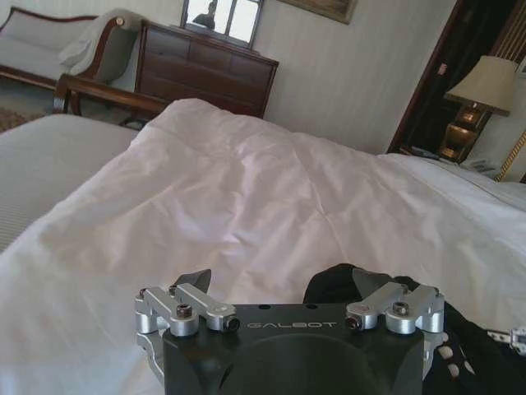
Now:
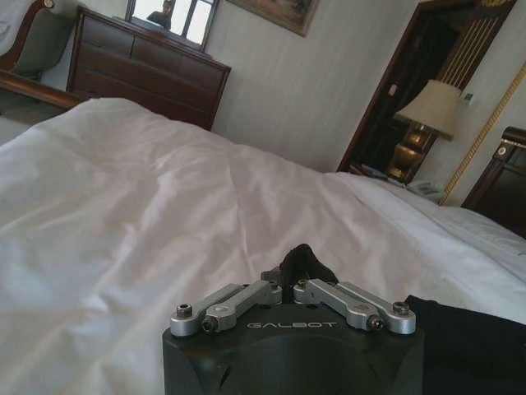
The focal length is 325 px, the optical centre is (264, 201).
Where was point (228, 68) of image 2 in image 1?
[276, 63]
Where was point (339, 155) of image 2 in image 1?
[388, 138]
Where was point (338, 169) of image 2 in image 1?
[388, 151]
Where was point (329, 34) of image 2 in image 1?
[374, 19]
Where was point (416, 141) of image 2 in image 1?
[469, 119]
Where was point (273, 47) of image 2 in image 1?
[317, 38]
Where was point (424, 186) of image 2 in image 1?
[479, 164]
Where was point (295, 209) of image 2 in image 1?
[355, 183]
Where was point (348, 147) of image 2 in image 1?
[397, 131]
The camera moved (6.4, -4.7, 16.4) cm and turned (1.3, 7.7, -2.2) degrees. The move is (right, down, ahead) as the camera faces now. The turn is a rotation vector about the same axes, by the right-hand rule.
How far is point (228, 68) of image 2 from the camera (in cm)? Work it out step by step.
In image 1: (276, 63)
Lens distortion: small
Corrected for the turn = (276, 63) rotated by (-1.3, -7.7, 2.2) degrees = (237, 71)
Disparity in x = 237 - 228 = 9 px, too small to triangulate
Estimated depth ~ 265.7 cm
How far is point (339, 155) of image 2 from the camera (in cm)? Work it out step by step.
In image 1: (388, 138)
Lens distortion: small
Corrected for the turn = (388, 138) rotated by (-1.3, -7.7, 2.2) degrees = (342, 152)
Disparity in x = 342 - 339 = 3 px, too small to triangulate
Estimated depth ~ 369.7 cm
